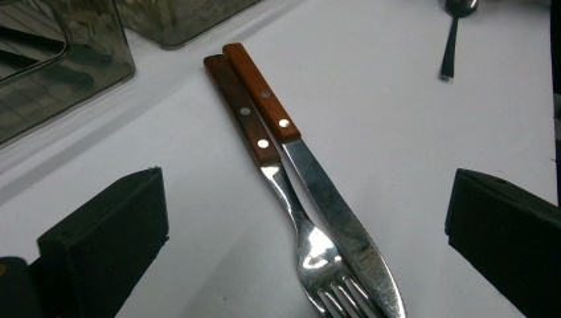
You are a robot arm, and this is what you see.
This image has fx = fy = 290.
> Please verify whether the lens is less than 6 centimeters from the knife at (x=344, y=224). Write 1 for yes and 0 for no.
0
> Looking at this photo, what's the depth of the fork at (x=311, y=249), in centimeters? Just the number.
12.9
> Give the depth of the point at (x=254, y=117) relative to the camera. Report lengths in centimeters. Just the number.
16.6
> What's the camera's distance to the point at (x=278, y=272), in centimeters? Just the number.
12.2
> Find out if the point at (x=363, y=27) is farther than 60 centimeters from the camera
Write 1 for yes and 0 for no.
0
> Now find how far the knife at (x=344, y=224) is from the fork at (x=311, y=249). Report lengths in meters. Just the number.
0.020
